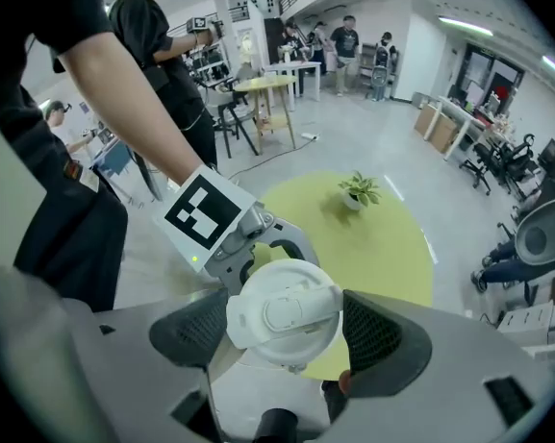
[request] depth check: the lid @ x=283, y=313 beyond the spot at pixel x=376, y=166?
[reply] No
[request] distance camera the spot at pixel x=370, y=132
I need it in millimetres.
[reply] I'd estimate 1627mm.
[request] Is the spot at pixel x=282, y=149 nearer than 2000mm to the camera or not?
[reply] Yes
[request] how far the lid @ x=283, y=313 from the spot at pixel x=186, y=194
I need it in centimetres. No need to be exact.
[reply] They're about 13cm apart.
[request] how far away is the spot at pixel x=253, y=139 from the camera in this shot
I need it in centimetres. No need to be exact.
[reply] The camera is 179cm from the spot at pixel x=253, y=139.
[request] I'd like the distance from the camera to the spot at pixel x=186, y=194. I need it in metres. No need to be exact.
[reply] Maybe 0.12m.
